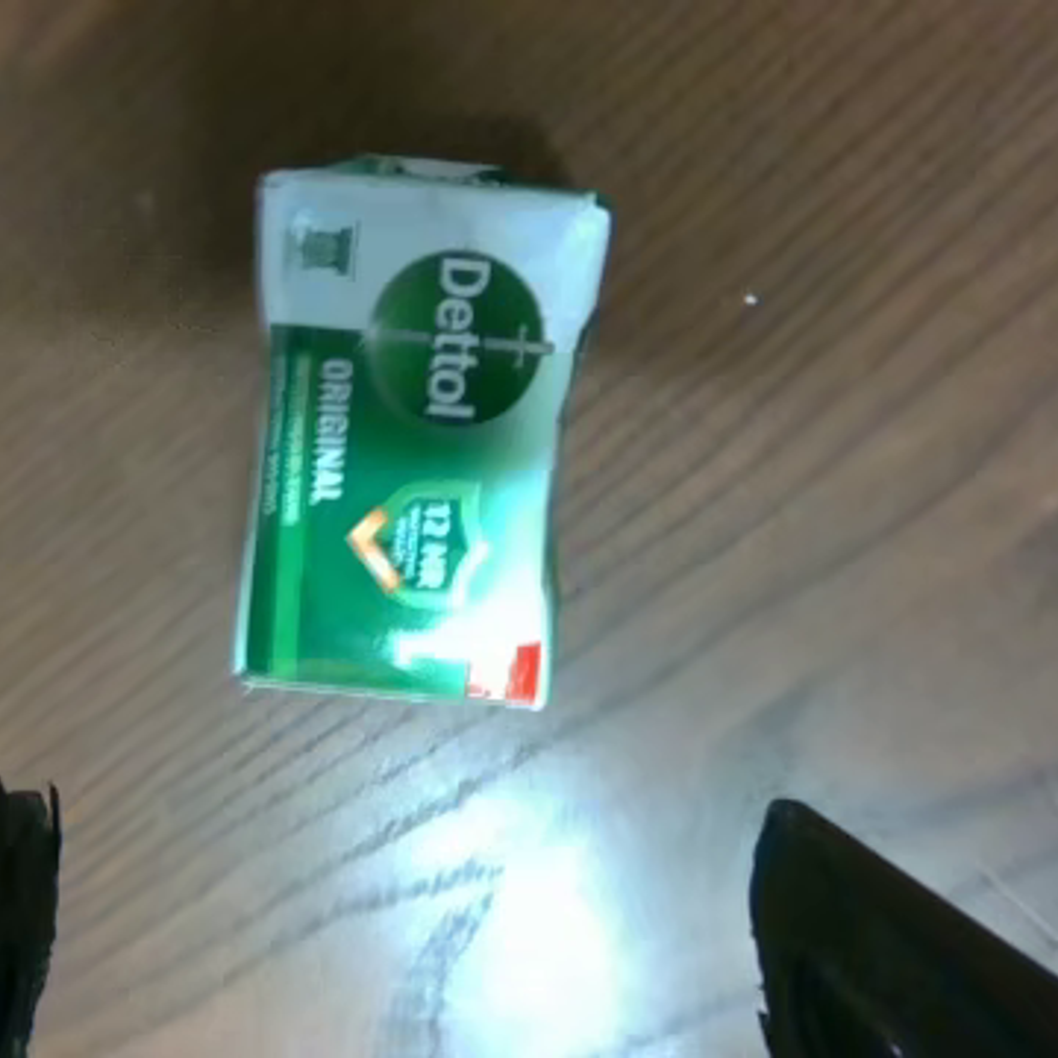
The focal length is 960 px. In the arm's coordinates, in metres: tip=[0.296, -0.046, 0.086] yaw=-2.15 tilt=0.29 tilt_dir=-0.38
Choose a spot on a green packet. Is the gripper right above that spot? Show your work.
Green packet: pixel (433, 260)
Going straight down, the gripper lands at: (428, 675)
Gap right in the picture ≈ 0.001 m
Gap up in the picture ≈ 0.068 m
Picture right, in the arm's axes = (cos(yaw), sin(yaw)) = (cos(-2.15), sin(-2.15)) = (-0.547, -0.837)
Picture up, in the arm's axes = (-sin(yaw), cos(yaw)) = (0.837, -0.547)
Move = gap right × picture right + gap up × picture up = 0.001 × (-0.547, -0.837) + 0.068 × (0.837, -0.547) = (0.056, -0.038) m
Target = tip + move = (0.296, -0.046) + (0.056, -0.038) = (0.352, -0.084) m
Length of the move = √(0.056² + (-0.038)²) = 0.068 m
Lined up (within 0.02 m)? 0.068 ≥ 0.02, so no
